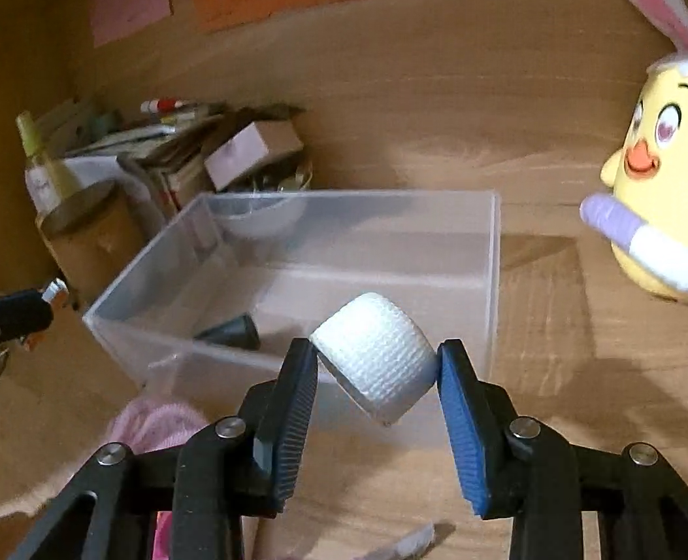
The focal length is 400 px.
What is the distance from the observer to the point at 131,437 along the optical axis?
206 millimetres

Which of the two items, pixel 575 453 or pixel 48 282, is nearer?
pixel 575 453

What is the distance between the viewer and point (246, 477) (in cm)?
6.8

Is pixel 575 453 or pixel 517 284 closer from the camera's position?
pixel 575 453

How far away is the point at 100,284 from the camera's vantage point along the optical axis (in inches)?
12.81

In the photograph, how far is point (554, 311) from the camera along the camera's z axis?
261 millimetres

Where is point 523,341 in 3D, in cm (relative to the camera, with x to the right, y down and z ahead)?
(11.9, 4.3, 25.0)

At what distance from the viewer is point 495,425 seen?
76mm

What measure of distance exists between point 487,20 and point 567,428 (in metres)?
0.31

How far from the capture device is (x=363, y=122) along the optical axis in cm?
36.7

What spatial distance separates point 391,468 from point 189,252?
0.793 feet

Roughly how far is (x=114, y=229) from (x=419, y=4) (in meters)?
0.33

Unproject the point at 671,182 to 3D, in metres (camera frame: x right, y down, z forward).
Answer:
(0.196, -0.055, 0.179)

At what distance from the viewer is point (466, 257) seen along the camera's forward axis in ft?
0.97

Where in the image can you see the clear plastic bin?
[472, 276]

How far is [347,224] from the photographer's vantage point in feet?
1.02

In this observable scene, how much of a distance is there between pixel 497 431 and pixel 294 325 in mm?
244

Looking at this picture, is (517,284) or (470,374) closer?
(470,374)
